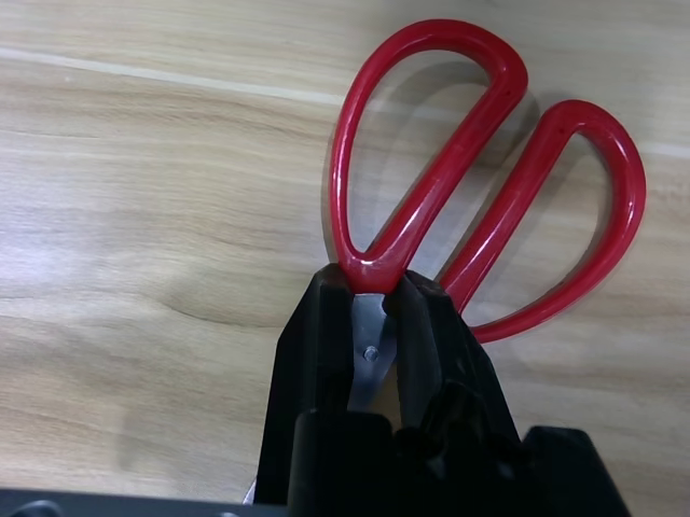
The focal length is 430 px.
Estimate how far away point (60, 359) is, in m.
0.126
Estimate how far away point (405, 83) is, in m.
0.132
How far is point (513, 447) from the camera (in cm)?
6.5
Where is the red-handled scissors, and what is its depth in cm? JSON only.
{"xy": [374, 269], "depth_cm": 11.4}
